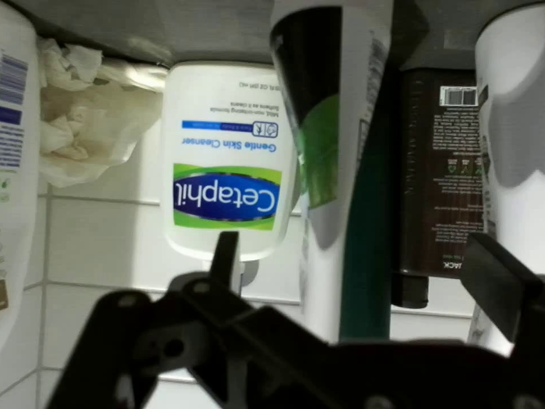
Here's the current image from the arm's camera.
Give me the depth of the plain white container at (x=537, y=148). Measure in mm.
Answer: 180
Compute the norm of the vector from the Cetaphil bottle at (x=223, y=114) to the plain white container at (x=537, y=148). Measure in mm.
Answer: 193
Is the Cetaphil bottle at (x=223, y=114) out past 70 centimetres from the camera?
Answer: no
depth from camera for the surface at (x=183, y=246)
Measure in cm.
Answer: 30.3
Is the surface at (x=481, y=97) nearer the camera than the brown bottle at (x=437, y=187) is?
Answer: yes
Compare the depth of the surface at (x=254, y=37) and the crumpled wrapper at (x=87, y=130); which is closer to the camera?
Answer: surface at (x=254, y=37)
